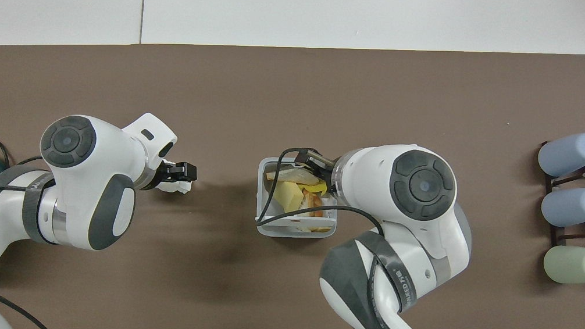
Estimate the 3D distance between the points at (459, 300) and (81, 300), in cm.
80.1
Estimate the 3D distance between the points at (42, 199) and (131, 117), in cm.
42.2
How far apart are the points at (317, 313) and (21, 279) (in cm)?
63.4
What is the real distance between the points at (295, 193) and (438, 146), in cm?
34.8
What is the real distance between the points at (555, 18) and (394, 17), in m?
0.383
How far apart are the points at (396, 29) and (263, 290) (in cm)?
67.6
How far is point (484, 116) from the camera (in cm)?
91.2
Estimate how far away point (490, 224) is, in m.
0.882
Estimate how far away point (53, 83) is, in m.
0.922
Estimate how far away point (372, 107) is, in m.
0.915
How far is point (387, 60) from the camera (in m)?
0.930
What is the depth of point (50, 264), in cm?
85.1
